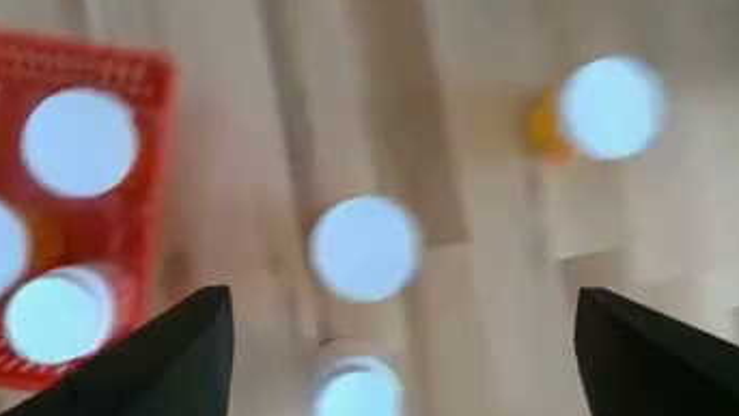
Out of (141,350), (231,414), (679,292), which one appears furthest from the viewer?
(679,292)

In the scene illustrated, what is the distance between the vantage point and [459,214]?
37.2cm

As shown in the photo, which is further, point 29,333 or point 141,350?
point 29,333

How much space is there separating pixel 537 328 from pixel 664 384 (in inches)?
11.80

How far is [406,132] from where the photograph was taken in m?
0.37

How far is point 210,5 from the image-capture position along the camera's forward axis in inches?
14.17

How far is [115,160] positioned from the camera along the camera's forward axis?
28.9 cm

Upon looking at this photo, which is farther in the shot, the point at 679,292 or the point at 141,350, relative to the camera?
the point at 679,292

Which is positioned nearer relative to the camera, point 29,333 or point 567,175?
point 29,333

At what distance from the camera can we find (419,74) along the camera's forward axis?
371 mm

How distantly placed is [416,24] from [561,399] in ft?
0.70

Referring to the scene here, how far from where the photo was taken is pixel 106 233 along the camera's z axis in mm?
348

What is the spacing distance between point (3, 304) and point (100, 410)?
30.5 centimetres

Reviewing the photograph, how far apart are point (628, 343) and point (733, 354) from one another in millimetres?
12

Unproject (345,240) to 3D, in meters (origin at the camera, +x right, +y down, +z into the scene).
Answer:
(-0.010, 0.014, 0.299)

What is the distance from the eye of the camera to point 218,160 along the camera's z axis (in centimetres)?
35.9

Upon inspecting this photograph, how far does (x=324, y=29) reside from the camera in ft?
1.20

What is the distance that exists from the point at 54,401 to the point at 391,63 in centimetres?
31.9

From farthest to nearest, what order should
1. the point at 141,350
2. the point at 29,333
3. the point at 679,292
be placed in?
the point at 679,292
the point at 29,333
the point at 141,350

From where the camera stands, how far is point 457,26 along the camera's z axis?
0.37m

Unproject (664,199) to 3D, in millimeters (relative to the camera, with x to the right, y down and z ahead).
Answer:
(160, -5, 383)

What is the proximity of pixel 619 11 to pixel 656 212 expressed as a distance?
11.1cm

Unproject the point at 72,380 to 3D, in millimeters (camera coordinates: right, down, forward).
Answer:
(-32, 18, 73)
